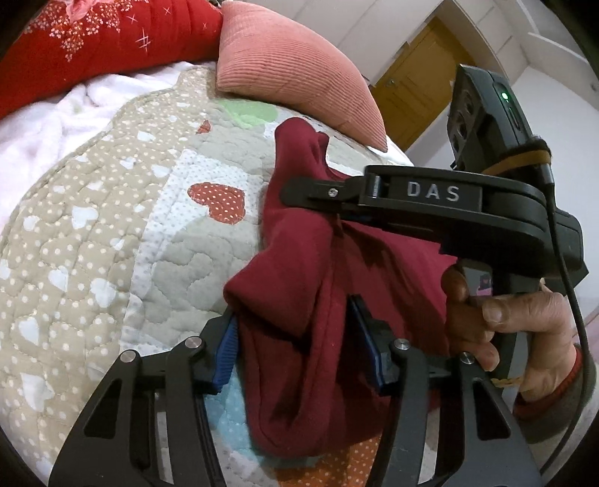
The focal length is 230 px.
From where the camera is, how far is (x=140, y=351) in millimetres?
74

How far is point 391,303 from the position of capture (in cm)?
14.8

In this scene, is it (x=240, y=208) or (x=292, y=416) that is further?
(x=240, y=208)

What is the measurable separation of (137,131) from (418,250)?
0.284 meters

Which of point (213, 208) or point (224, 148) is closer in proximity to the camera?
point (213, 208)

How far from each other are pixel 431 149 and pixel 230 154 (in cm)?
308.3

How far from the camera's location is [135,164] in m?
0.128

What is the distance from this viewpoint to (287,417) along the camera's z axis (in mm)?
82

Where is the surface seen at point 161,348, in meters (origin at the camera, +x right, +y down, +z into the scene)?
(-0.059, 0.045, 0.081)

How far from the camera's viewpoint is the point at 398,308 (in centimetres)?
15.0

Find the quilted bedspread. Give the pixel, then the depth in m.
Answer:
[112, 225], 0.097 m

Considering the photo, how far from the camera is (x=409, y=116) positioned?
92.67 inches

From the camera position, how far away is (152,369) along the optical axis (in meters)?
0.061

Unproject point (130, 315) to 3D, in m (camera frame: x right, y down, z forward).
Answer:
(-0.074, 0.032, 0.080)

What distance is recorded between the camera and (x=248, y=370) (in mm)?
93

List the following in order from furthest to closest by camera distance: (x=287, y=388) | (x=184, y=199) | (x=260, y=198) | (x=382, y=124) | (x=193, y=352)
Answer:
(x=382, y=124) → (x=260, y=198) → (x=184, y=199) → (x=287, y=388) → (x=193, y=352)

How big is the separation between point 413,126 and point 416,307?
10.415 feet

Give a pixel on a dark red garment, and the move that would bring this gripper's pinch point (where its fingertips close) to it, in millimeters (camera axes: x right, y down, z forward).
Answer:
[299, 285], offset (2, -16, -27)

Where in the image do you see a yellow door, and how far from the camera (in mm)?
(415, 86), 2014 mm

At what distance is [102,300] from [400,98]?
3066mm
